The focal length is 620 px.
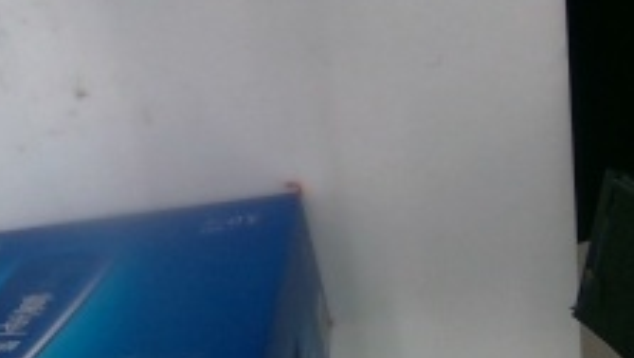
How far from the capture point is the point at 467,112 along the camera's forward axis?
0.339 m

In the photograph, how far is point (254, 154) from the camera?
0.356 metres

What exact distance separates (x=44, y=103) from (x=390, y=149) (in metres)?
0.204

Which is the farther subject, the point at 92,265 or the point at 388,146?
the point at 388,146

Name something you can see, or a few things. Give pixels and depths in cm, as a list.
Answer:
- blue box (157, 294): 28.3 cm

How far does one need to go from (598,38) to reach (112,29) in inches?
11.96

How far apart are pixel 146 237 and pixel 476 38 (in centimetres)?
20.3

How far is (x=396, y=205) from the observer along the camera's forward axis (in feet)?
1.193

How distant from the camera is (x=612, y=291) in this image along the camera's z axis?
93 millimetres

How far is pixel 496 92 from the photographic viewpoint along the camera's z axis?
333 mm

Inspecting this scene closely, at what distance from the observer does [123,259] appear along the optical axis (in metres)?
0.320

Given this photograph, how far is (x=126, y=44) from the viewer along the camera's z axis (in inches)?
13.03

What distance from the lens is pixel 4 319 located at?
28.1 cm

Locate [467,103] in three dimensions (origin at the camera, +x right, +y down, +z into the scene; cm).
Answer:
(7.6, -3.9, 33.7)

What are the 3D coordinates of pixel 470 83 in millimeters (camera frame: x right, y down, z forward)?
(77, -49, 332)

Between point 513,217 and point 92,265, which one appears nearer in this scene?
point 92,265

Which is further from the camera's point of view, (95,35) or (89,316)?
(95,35)

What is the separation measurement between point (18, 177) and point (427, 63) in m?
0.257
